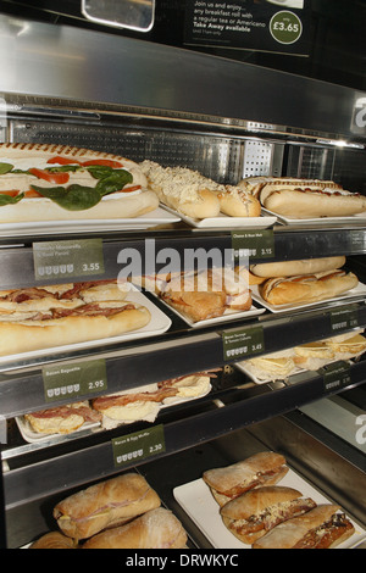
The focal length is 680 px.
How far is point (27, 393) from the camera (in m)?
0.815
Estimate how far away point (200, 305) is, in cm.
96.7
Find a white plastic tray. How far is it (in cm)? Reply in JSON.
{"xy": [227, 221], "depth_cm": 93.1}
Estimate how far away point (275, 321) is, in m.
1.033
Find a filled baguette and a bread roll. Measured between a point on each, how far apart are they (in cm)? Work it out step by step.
Filled baguette: pixel (198, 193), depth ≈ 93.8 cm
Bread roll: pixel (105, 505), depth ≈ 100.7 cm
Offset across the image ≈ 47.5 cm
Depth offset = 100.7 - 93.8 = 6.9 cm
Distance = √(offset across the image² + depth offset²) = √(47.5² + 6.9²) = 48.0 cm
